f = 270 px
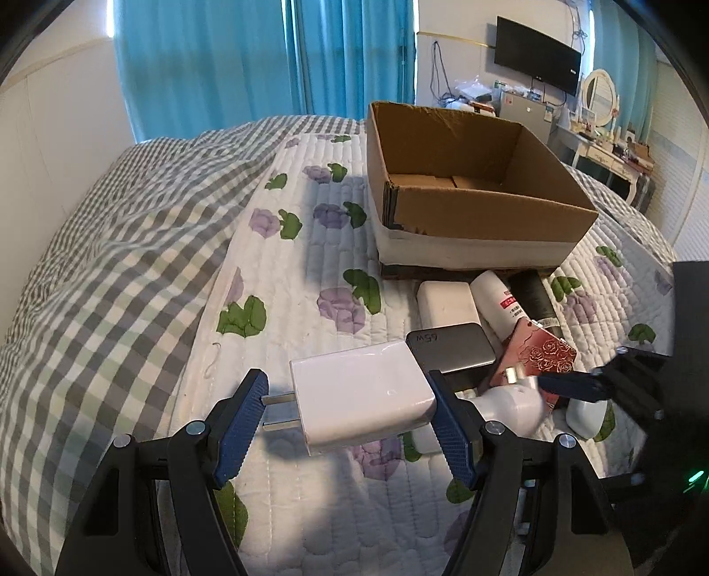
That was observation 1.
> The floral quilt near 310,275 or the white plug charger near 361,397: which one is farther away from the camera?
the floral quilt
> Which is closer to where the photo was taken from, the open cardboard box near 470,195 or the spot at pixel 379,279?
the open cardboard box near 470,195
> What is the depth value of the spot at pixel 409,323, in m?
0.233 meters
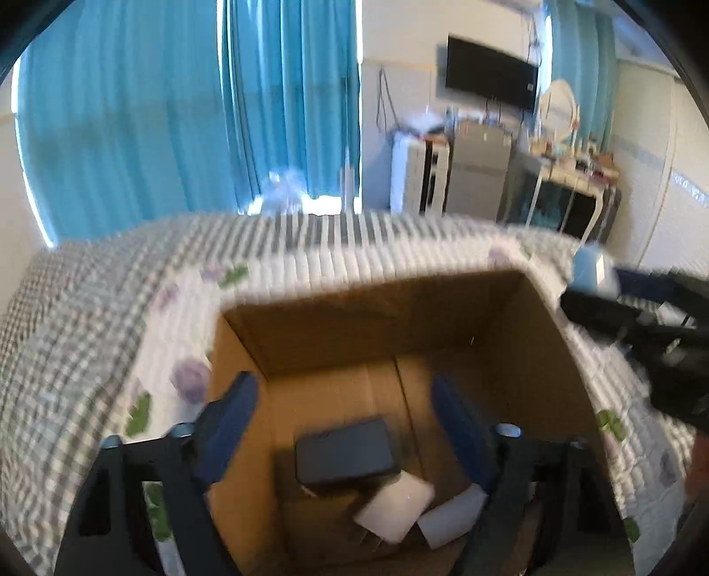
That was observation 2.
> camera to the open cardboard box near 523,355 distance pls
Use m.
0.180 meters
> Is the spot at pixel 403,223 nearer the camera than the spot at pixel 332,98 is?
yes
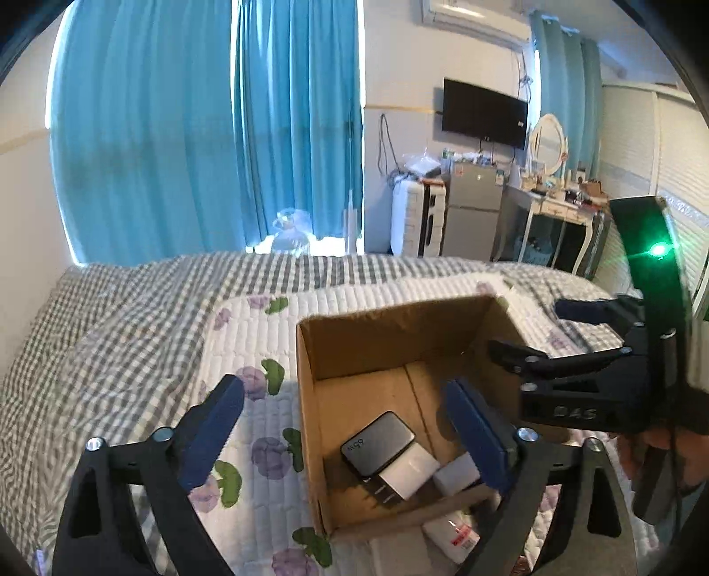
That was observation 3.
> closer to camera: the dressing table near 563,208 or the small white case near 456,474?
the small white case
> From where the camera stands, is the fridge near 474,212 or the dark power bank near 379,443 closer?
the dark power bank
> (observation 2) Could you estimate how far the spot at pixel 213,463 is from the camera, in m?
0.061 meters
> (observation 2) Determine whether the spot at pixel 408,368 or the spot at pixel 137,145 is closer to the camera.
the spot at pixel 408,368
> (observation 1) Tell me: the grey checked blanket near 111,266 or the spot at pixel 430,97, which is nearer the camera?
the grey checked blanket near 111,266
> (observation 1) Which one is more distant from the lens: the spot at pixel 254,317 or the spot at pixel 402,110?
the spot at pixel 402,110
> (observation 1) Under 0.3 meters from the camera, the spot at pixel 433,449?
yes
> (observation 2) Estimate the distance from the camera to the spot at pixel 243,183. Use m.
1.854 meters
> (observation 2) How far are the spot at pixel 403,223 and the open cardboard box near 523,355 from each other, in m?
0.268 meters
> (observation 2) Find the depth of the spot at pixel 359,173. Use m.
1.852 meters
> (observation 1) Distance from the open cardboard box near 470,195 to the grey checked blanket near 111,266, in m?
0.239 meters
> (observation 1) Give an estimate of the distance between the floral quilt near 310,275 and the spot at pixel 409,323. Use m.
0.095 meters
